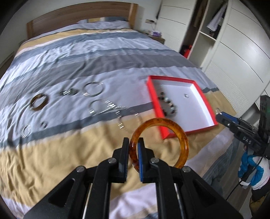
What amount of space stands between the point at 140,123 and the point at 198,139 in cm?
17.9

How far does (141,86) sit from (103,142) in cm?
21.7

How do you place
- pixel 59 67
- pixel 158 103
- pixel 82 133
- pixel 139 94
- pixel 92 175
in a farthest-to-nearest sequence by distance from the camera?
pixel 59 67, pixel 139 94, pixel 158 103, pixel 82 133, pixel 92 175

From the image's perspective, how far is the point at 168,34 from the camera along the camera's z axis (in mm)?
1316

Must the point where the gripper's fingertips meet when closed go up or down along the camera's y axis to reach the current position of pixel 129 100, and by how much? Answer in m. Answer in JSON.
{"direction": "up", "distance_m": 0.070}

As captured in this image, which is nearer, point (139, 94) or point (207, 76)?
point (139, 94)

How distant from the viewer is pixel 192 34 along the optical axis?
3.464 feet

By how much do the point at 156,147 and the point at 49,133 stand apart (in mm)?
260

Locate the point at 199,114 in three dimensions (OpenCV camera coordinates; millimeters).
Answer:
(232, 3, 312)

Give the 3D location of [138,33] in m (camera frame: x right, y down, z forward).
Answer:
(0.059, -0.953, 0.960)

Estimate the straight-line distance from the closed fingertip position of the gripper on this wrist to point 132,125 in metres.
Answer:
0.120

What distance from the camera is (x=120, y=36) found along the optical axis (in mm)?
772

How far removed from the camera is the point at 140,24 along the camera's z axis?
137.8 cm

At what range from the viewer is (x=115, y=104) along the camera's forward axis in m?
0.279

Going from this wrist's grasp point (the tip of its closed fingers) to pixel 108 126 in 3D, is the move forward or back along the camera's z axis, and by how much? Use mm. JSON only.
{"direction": "forward", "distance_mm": 105}

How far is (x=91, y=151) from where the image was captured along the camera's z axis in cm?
19.4

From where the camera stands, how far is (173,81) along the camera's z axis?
0.352 metres

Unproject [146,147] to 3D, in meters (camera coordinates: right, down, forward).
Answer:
(0.029, 0.075, 0.217)

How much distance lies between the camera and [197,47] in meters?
1.106

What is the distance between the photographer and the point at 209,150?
0.766 ft

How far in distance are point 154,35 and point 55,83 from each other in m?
1.841

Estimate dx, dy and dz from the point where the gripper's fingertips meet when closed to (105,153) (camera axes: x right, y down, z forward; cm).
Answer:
(-5.7, 4.6, 6.5)

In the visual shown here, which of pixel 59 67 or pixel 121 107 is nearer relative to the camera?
pixel 121 107

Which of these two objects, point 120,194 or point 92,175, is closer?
point 92,175

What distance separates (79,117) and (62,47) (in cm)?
73.0

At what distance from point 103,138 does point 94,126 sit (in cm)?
4.0

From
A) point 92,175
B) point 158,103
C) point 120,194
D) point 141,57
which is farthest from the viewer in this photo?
point 141,57
